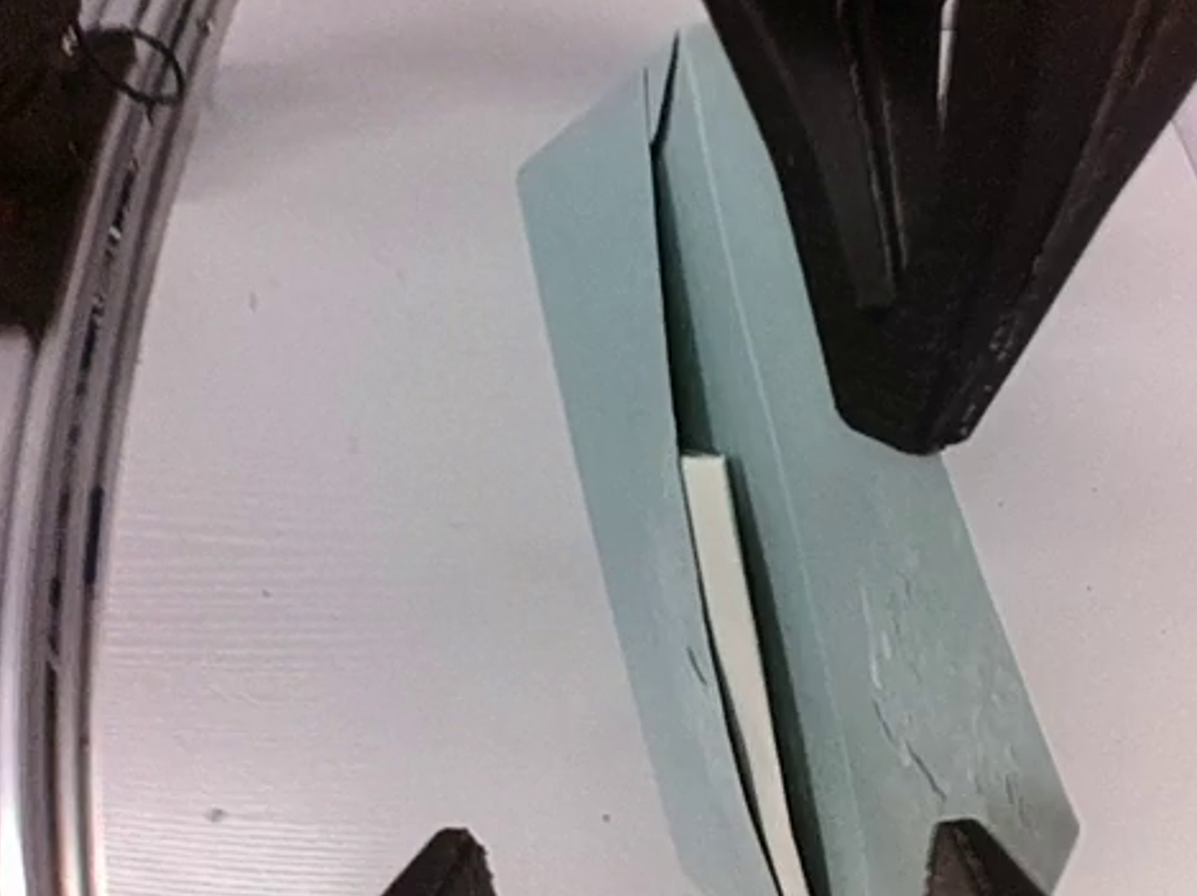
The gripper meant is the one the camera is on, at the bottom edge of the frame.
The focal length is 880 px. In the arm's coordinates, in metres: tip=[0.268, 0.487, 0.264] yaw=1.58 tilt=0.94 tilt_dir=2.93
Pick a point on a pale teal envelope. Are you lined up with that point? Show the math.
Pale teal envelope: at (955, 751)
Going straight down, the gripper lands at: (524, 832)
Error right in the picture ~ 0.036 m
Error up in the picture ~ 0.014 m
Picture right, in the arm's axes = (cos(yaw), sin(yaw)) = (cos(1.58), sin(1.58)) = (-0.009, 1.000)
Picture up, in the arm's axes = (-sin(yaw), cos(yaw)) = (-1.000, -0.009)
Move = error right * picture right + error up * picture up = 0.036 * (-0.009, 1.000) + 0.014 * (-1.000, -0.009) = (-0.014, 0.036) m
Target = tip + move = (0.268, 0.487) + (-0.014, 0.036) = (0.254, 0.523) m
Distance to move = sqrt((-0.014)**2 + 0.036**2) = 0.039 m
Lined up (within 0.02 m)? 0.039 >= 0.02, so no
